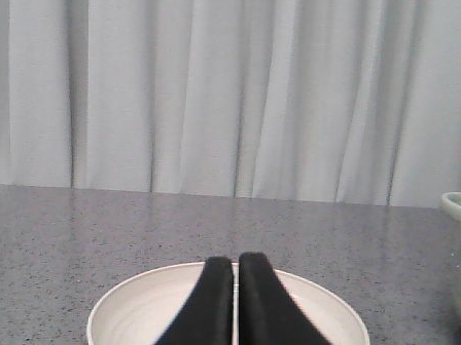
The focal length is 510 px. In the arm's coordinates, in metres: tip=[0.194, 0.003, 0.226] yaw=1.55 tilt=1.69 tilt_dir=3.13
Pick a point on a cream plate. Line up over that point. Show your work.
Cream plate: at (134, 313)
Going straight down, the gripper lands: below the image
Gap right in the image ≈ -0.060 m
Gap up in the image ≈ 0.243 m
Image right, in the arm's axes = (cos(yaw), sin(yaw)) = (cos(1.55), sin(1.55)) = (0.021, 1.000)
Image up, in the arm's axes = (-sin(yaw), cos(yaw)) = (-1.000, 0.021)
Move = gap right × image right + gap up × image up = -0.060 × (0.021, 1.000) + 0.243 × (-1.000, 0.021) = (-0.244, -0.055) m
Goal = tip + move = (0.194, 0.003) + (-0.244, -0.055) = (-0.050, -0.052) m
Distance to move = √((-0.244)² + (-0.055)²) = 0.250 m
Already lined up (within 0.02 m)? 0.250 ≥ 0.02, so no
